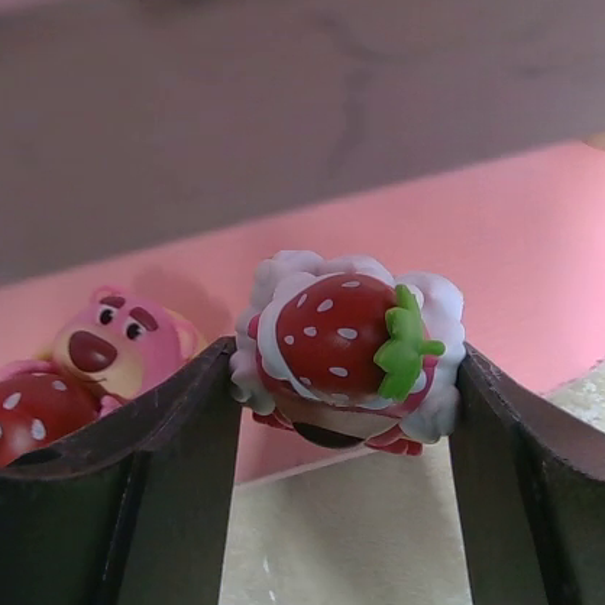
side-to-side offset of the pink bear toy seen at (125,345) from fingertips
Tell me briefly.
5.7 cm left or so.
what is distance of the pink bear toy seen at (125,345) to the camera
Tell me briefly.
It's roughly 14.8 cm from the lens.
